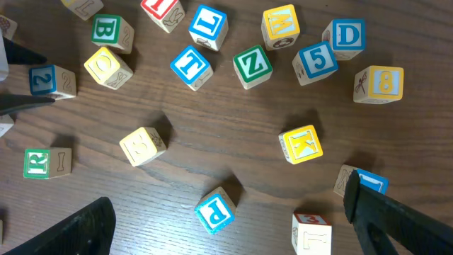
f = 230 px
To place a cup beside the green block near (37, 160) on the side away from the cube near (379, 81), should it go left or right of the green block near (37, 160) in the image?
left
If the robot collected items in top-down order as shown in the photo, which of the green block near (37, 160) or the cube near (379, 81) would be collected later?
the green block
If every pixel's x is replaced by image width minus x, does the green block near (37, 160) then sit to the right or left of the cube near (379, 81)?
right
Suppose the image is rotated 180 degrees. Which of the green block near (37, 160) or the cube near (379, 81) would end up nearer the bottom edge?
the cube
